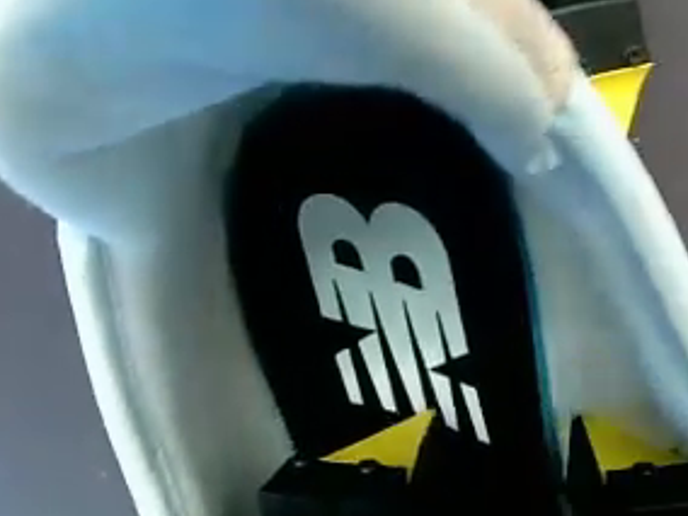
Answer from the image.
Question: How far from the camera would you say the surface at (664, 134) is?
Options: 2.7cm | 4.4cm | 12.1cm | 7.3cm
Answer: 12.1cm

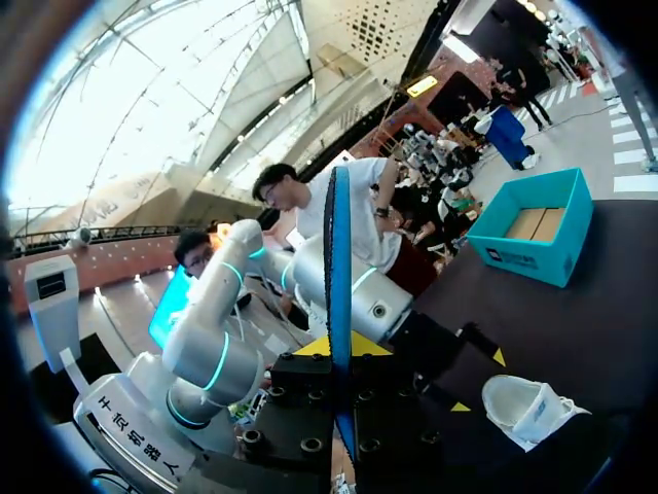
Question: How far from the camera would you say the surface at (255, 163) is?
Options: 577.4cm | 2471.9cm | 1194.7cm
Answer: 577.4cm

